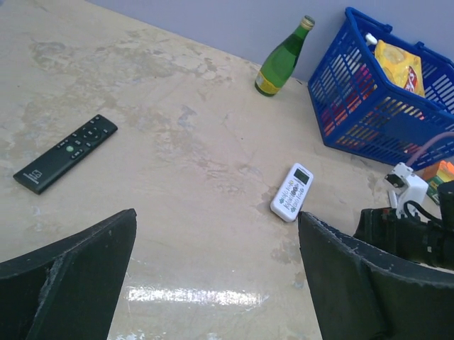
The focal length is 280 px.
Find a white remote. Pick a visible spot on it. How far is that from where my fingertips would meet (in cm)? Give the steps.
Where the fingertips would meet: at (216, 217), depth ~ 14.8 cm
White remote: at (287, 202), depth ~ 48.8 cm
Forward = object depth - fingertip depth = 48.8 - 14.8 = 34.0 cm
Right of the fingertips ~ 10.7 cm
Down from the fingertips ~ 2.9 cm
Distance = sqrt(forward**2 + right**2 + down**2) = sqrt(34.0**2 + 10.7**2 + 2.9**2) = 35.8 cm
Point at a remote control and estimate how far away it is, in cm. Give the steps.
Pixel: (51, 166)
Edge pixels: (24, 186), (112, 122)
Span in the image = sqrt((112 - 24)**2 + (186 - 122)**2) = 109 px
Physical span ~ 15.1 cm
Depth = focal length * physical span / span in the image = 280 * 15.1 / 109 = 38.8 cm
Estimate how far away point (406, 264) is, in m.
0.085
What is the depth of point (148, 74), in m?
0.549
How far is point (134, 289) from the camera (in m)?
0.338
